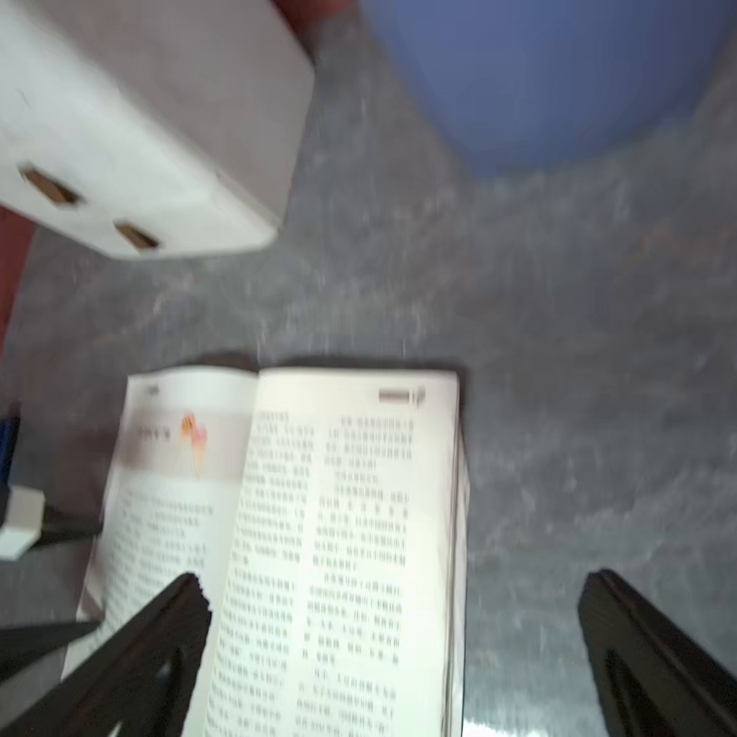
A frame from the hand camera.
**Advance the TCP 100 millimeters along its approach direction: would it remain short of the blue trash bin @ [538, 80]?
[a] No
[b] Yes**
b

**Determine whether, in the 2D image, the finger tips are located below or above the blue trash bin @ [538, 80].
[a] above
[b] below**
b

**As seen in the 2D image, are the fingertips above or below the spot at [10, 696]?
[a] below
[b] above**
b

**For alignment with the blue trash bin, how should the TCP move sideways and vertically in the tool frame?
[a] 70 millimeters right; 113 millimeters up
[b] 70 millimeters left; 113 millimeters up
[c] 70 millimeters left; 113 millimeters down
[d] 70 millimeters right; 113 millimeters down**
a

